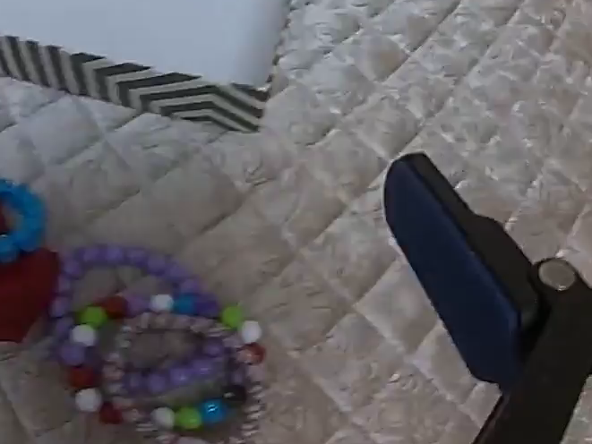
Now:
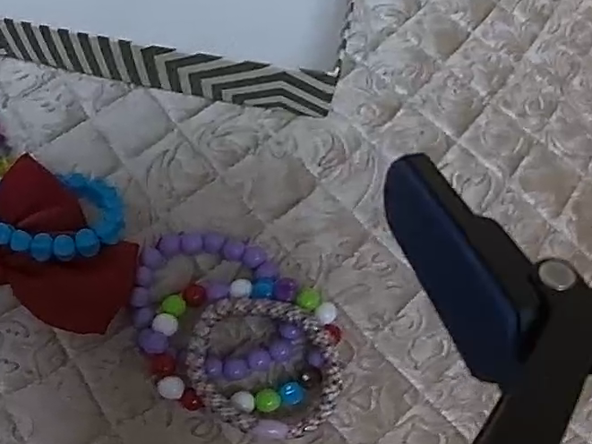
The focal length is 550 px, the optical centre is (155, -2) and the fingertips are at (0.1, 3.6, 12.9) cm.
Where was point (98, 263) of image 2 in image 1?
[17, 270]
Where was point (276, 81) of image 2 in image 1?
[205, 94]
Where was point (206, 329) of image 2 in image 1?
[126, 343]
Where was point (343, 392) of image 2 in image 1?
[266, 411]
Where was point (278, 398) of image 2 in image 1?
[199, 416]
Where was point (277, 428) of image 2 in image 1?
out of view
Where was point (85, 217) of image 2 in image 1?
[6, 222]
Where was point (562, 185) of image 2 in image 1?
[499, 210]
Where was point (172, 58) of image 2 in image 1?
[101, 66]
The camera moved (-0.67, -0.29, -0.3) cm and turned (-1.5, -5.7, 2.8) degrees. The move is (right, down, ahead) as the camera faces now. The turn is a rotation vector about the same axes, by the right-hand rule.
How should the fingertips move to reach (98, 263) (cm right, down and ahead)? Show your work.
Match in image 1: (17, 270)
Lens distortion: too large to triangulate
Estimated depth ≈ 19.9 cm
Right of the camera ≈ -2.2 cm
Down from the camera ≈ 10.5 cm
From the fingertips = (right, down, depth) − fingertips = (-2.2, 10.5, 19.9) − (0.1, 3.6, 12.9) = (-2.3, 6.9, 7.0) cm
Between the fingers? no
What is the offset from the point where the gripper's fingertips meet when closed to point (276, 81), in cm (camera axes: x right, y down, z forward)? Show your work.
Match in image 1: (205, 94)
Lens distortion: too large to triangulate
Estimated depth ≈ 24.4 cm
Right of the camera ≈ 5.5 cm
Down from the camera ≈ 3.8 cm
From the fingertips = (right, down, depth) − fingertips = (5.5, 3.8, 24.4) − (0.1, 3.6, 12.9) = (5.4, 0.2, 11.5) cm
Between the fingers? no
